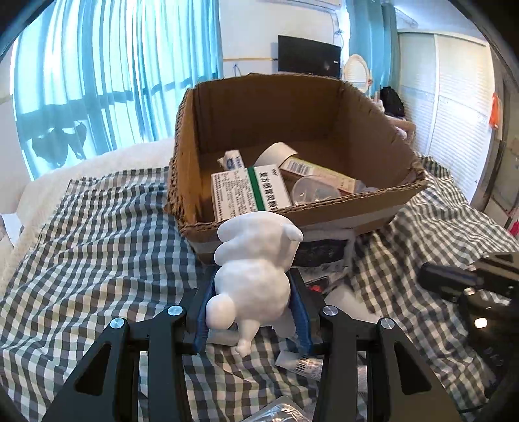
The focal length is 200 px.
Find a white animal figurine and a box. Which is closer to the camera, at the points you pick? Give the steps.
White animal figurine: pixel (255, 255), depth ≈ 9.4 cm
Box: pixel (242, 191), depth ≈ 20.2 cm
Compare the depths: 9.4 < 20.2
Answer: white animal figurine
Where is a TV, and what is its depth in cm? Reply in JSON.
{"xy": [298, 55], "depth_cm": 143.6}
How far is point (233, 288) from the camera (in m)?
0.086
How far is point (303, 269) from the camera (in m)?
0.183
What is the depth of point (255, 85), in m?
0.253
